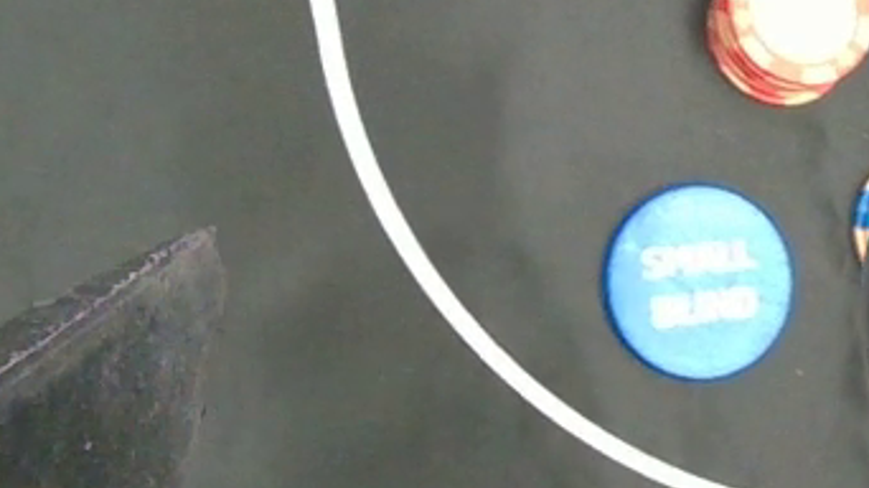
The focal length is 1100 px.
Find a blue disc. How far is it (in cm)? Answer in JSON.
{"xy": [697, 265], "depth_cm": 27.7}
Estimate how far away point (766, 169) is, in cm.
29.0
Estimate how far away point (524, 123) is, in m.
0.279
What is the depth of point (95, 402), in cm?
10.9
